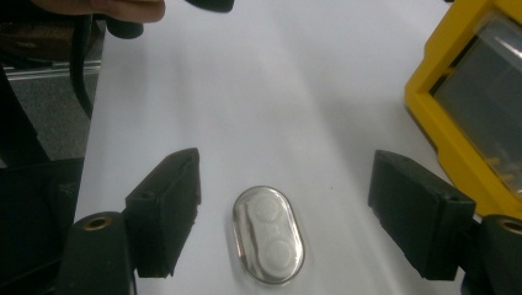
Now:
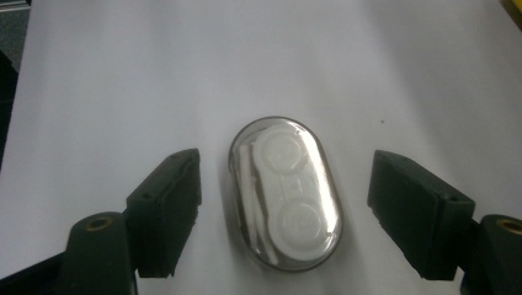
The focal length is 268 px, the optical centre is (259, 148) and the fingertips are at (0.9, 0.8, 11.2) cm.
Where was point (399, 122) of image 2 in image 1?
[343, 188]
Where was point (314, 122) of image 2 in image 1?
[287, 189]
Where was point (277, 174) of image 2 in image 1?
[263, 223]
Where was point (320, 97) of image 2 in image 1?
[291, 172]
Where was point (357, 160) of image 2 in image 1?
[315, 213]
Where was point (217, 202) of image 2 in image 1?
[223, 243]
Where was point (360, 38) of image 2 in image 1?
[316, 132]
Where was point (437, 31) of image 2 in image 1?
[366, 125]
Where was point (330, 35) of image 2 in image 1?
[297, 130]
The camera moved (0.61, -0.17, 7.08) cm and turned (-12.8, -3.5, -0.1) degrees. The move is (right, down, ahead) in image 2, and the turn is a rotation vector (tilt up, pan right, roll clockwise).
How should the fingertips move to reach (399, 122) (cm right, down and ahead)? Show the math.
Match in image 1: (343, 188)
Lens distortion: small
With the camera's turn undone = (343, 188) rotated by (12.8, 3.5, 0.1) degrees = (361, 128)
Parallax in x = 361 - 399 = -38 px
Pixels from centre = 361 - 259 = 102 px
Depth = (focal length * move right - pixels from centre * move ahead) / parallax = (268 * 0.61 - 102 * 7.08) / (-38) = (163.48 - 722.16) / (-38) = -558.68 / (-38) = 14.7 cm
Right of the camera = (x - centre x) * depth / focal length = (399 - 259) * 14.7 / 268 = 7.7 cm
Down from the camera = (y - centre y) * depth / focal length = (122 - 148) * 14.7 / 268 = -1.4 cm
From the fingertips = (right, down, depth) - fingertips = (7.7, -1.4, 14.7) - (0.9, 0.8, 11.2) = (6.8, -2.2, 3.5) cm
Would closing now pinch that exact spot? no
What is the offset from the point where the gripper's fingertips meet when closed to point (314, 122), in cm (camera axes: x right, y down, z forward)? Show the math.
Match in image 1: (287, 189)
Lens distortion: small
With the camera's turn undone = (287, 189) rotated by (12.8, 3.5, 0.1) degrees = (303, 129)
Parallax in x = 303 - 314 = -11 px
Pixels from centre = 303 - 259 = 44 px
Depth = (focal length * move right - pixels from centre * move ahead) / parallax = (268 * 0.61 - 44 * 7.08) / (-11) = (163.48 - 311.52) / (-11) = -148.04 / (-11) = 13.5 cm
Right of the camera = (x - centre x) * depth / focal length = (314 - 259) * 13.5 / 268 = 2.8 cm
Down from the camera = (y - centre y) * depth / focal length = (122 - 148) * 13.5 / 268 = -1.3 cm
From the fingertips = (right, down, depth) - fingertips = (2.8, -1.3, 13.5) - (0.9, 0.8, 11.2) = (1.9, -2.1, 2.3) cm
Would closing now pinch that exact spot? no
